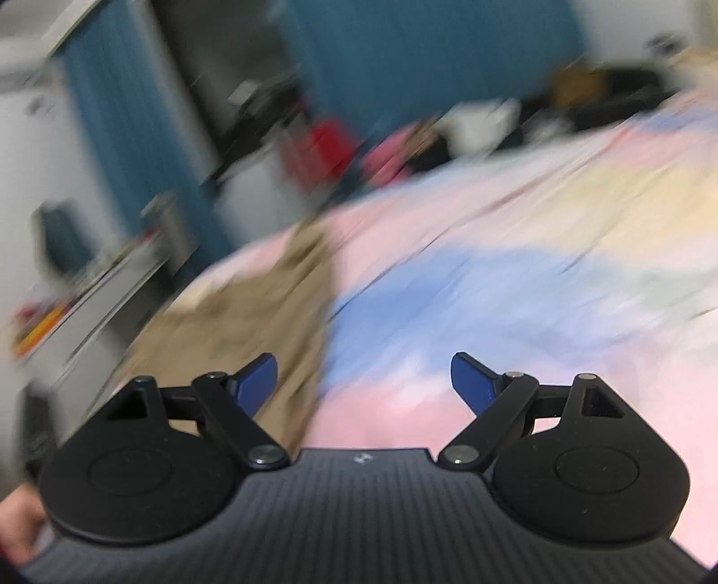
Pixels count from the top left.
**Question:** How far is the surface at 308,25 from me, looking through this camera (centimetres)? Roughly is fine. Number only.
**Answer:** 131

**Question:** The surface at 422,214 — depth (centimetres)? Roughly is fine. Number only.
**Answer:** 54

**Question:** What's the camera's distance to the surface at 308,27 (centimetres)? Roughly is fine. Number only.
**Answer:** 131

**Question:** Distance of the surface at 628,368 from the lens (centimetres)? Roughly is fine. Number only.
**Answer:** 21

